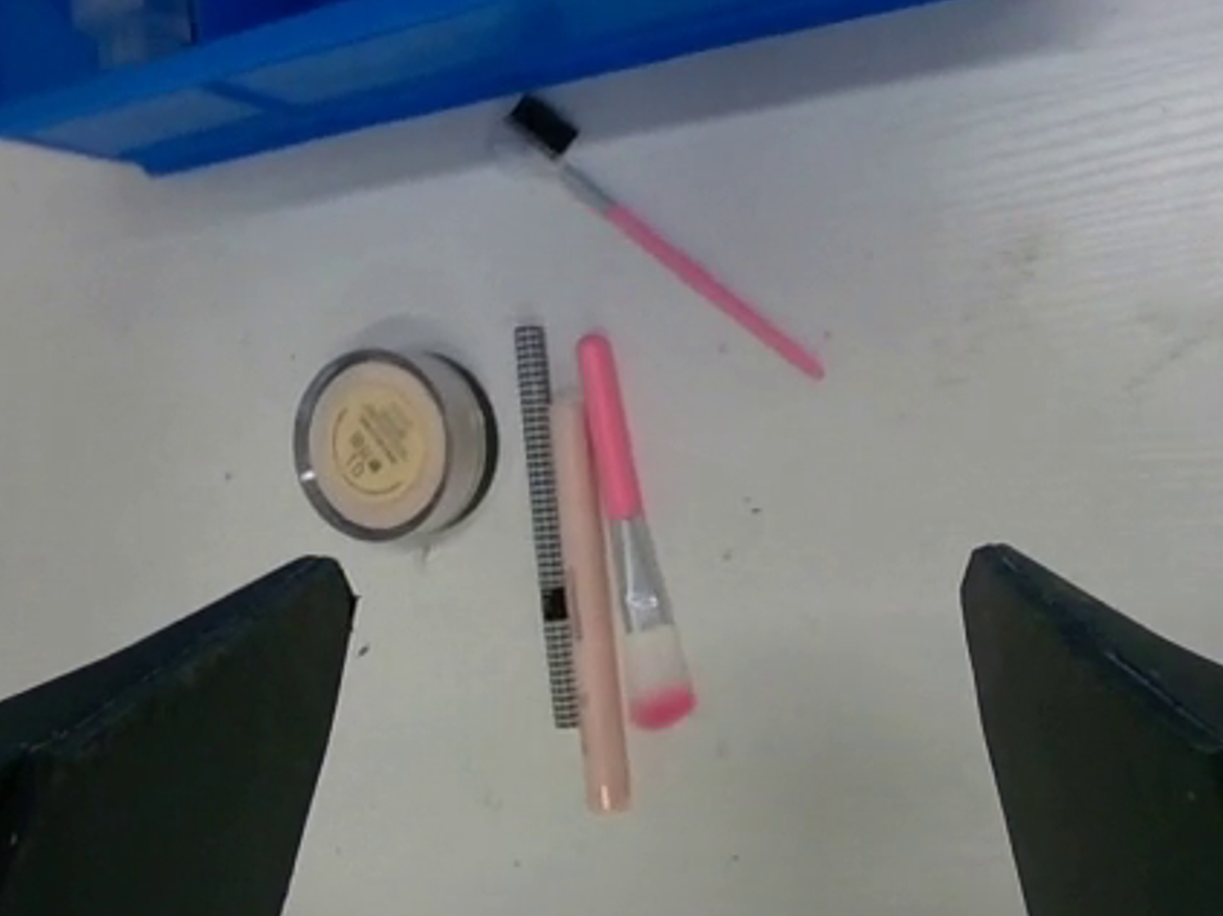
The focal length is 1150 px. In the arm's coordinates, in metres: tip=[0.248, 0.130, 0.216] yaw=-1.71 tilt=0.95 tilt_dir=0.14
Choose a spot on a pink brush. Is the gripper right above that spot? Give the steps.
Pink brush: at (631, 518)
Where the gripper would land: (922, 503)
Error right in the picture: about -0.088 m
Error up in the picture: about -0.004 m
Picture right, in the arm's axes = (cos(yaw), sin(yaw)) = (cos(-1.71), sin(-1.71)) = (-0.139, -0.990)
Picture up, in the arm's axes = (-sin(yaw), cos(yaw)) = (0.990, -0.139)
Move = error right * picture right + error up * picture up = -0.088 * (-0.139, -0.990) + (-0.004) * (0.990, -0.139) = (0.008, 0.088) m
New position = tip + move = (0.248, 0.130) + (0.008, 0.088) = (0.256, 0.218) m
Distance to move = sqrt(0.008^2 + 0.088^2) = 0.088 m
Lined up (within 0.02 m)? 0.088 >= 0.02, so no
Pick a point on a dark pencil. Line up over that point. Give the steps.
Dark pencil: at (539, 518)
Where the gripper would land: (922, 503)
Error right in the picture: about -0.120 m
Error up in the picture: about -0.005 m
Picture right, in the arm's axes = (cos(yaw), sin(yaw)) = (cos(-1.71), sin(-1.71)) = (-0.139, -0.990)
Picture up, in the arm's axes = (-sin(yaw), cos(yaw)) = (0.990, -0.139)
Move = error right * picture right + error up * picture up = -0.120 * (-0.139, -0.990) + (-0.005) * (0.990, -0.139) = (0.012, 0.119) m
New position = tip + move = (0.248, 0.130) + (0.012, 0.119) = (0.260, 0.249) m
Distance to move = sqrt(0.012^2 + 0.119^2) = 0.120 m
Lined up before the move (within 0.02 m)? 0.120 >= 0.02, so no
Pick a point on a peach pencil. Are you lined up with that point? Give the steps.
Peach pencil: at (594, 648)
Where the gripper would land: (922, 503)
Error right in the picture: about -0.102 m
Error up in the picture: about -0.046 m
Picture right, in the arm's axes = (cos(yaw), sin(yaw)) = (cos(-1.71), sin(-1.71)) = (-0.139, -0.990)
Picture up, in the arm's axes = (-sin(yaw), cos(yaw)) = (0.990, -0.139)
Move = error right * picture right + error up * picture up = -0.102 * (-0.139, -0.990) + (-0.046) * (0.990, -0.139) = (-0.031, 0.107) m
New position = tip + move = (0.248, 0.130) + (-0.031, 0.107) = (0.217, 0.237) m
Distance to move = sqrt((-0.031)^2 + 0.107^2) = 0.111 m
Lined up (within 0.02 m)? 0.111 >= 0.02, so no
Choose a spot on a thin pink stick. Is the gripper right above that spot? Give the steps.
Thin pink stick: at (695, 275)
Where the gripper would land: (922, 503)
Error right in the picture: about -0.066 m
Error up in the picture: about 0.069 m
Picture right, in the arm's axes = (cos(yaw), sin(yaw)) = (cos(-1.71), sin(-1.71)) = (-0.139, -0.990)
Picture up, in the arm's axes = (-sin(yaw), cos(yaw)) = (0.990, -0.139)
Move = error right * picture right + error up * picture up = -0.066 * (-0.139, -0.990) + 0.069 * (0.990, -0.139) = (0.077, 0.056) m
New position = tip + move = (0.248, 0.130) + (0.077, 0.056) = (0.325, 0.186) m
Distance to move = sqrt(0.077^2 + 0.056^2) = 0.095 m
Lined up (within 0.02 m)? 0.095 >= 0.02, so no
